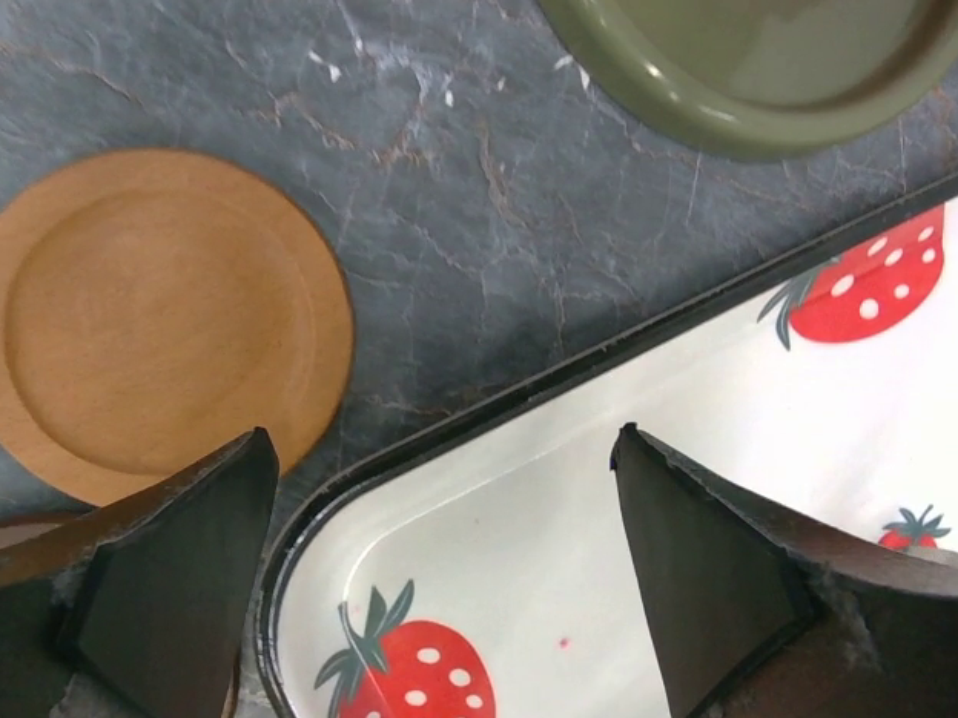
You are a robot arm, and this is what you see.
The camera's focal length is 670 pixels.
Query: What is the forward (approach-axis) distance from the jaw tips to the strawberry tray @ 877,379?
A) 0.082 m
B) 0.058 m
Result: B
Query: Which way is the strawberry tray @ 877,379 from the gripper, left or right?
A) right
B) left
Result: A
